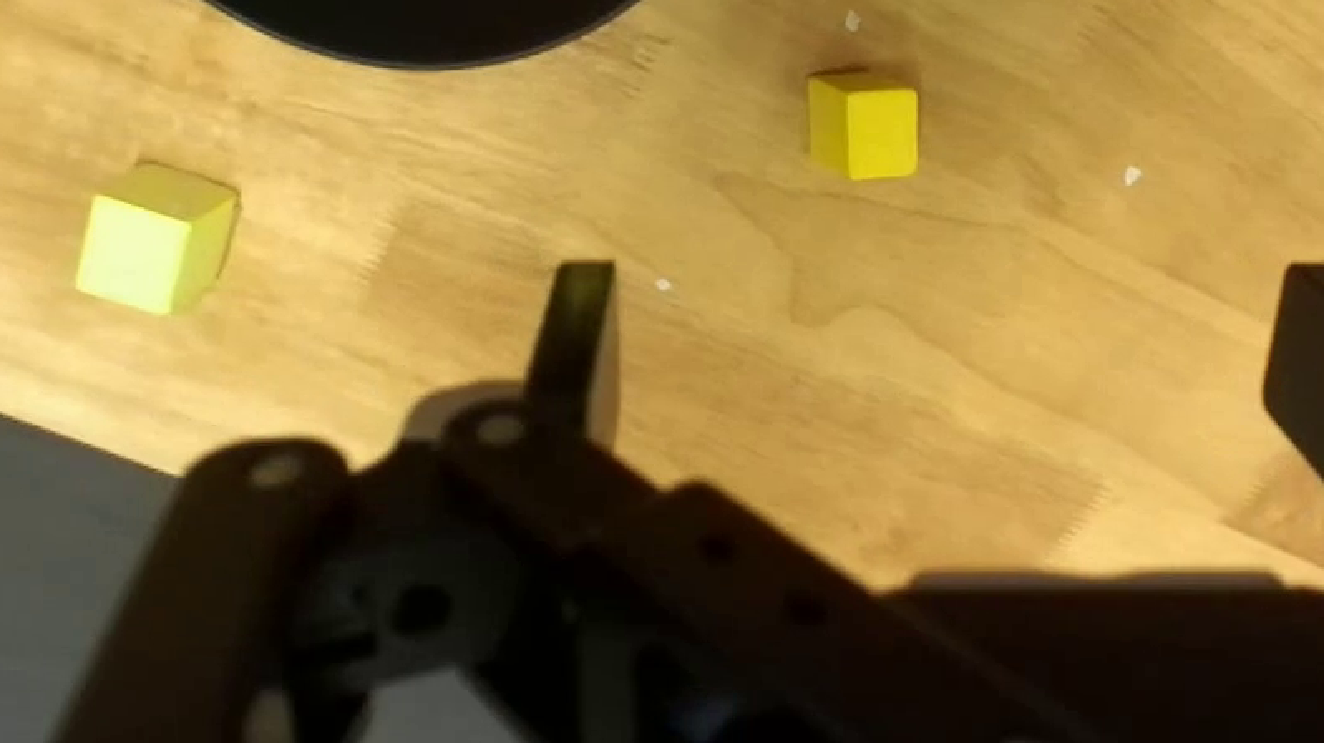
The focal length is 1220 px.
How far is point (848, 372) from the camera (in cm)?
41.9
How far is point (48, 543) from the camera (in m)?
0.444
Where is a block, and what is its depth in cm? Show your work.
Pixel: (861, 131)
Opposite edges: (807, 126), (918, 126)
Size in pixels = 918 - 807 = 111 px
Actual size: about 3.4 cm
Distance from the camera = focal length * actual size / size in pixels = 1220 * 3.4 / 111 = 37.4 cm
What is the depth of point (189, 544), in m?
0.096
